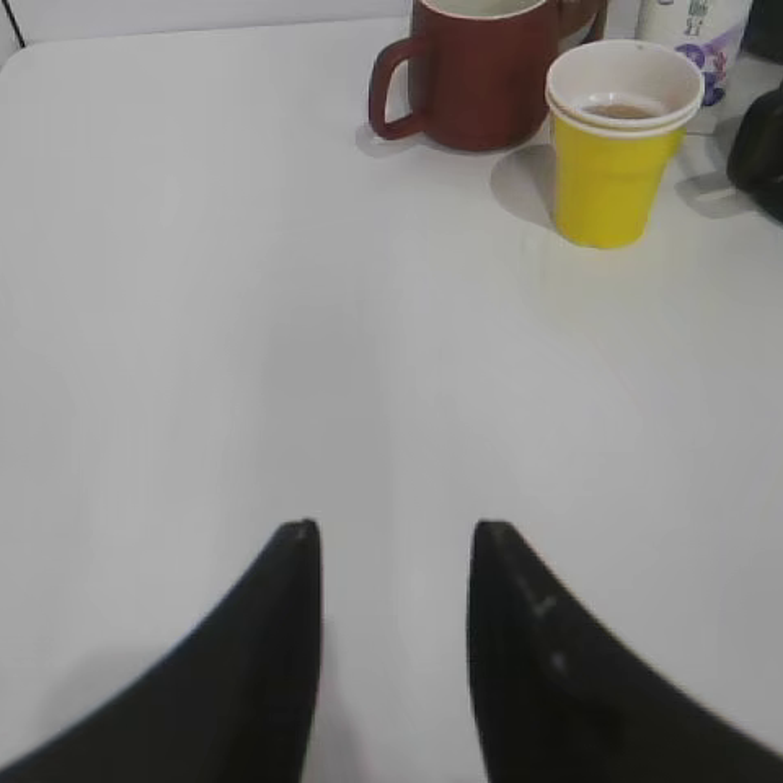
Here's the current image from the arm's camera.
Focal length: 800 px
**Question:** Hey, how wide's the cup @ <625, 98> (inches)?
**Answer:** Maybe 2.2 in.

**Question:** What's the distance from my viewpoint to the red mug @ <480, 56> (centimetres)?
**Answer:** 43.9 cm.

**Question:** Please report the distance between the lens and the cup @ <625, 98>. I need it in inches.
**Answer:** About 16.0 in.

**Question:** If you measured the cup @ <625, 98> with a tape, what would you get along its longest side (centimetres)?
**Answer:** 9.9 cm.

